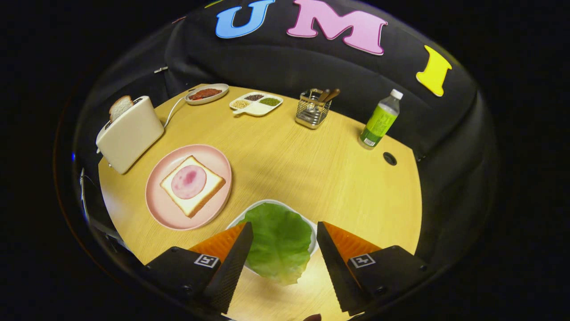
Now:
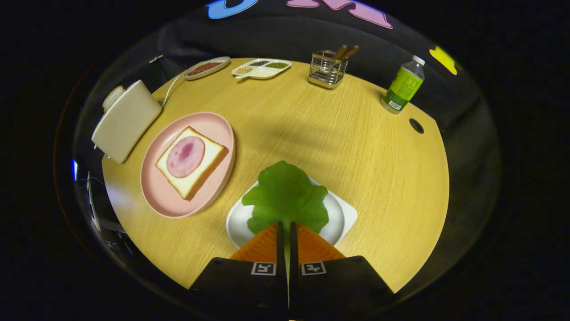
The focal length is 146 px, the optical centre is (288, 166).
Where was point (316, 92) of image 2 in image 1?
[301, 133]
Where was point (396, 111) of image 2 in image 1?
[370, 147]
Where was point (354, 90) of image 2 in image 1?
[335, 129]
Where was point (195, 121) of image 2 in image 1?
[197, 151]
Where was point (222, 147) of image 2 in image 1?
[221, 178]
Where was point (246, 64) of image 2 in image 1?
[243, 97]
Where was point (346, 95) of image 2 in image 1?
[327, 134]
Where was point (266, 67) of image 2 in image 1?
[261, 103]
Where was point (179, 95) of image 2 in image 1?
[181, 119]
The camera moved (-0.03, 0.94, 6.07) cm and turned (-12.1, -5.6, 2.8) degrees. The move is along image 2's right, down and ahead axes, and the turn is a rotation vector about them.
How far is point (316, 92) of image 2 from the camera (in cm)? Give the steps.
In image 1: (301, 133)
Lens distortion: too large to triangulate
Estimated depth ≈ 29.6 cm
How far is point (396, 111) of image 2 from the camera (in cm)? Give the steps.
In image 1: (370, 147)
Lens distortion: too large to triangulate
Estimated depth ≈ 26.6 cm
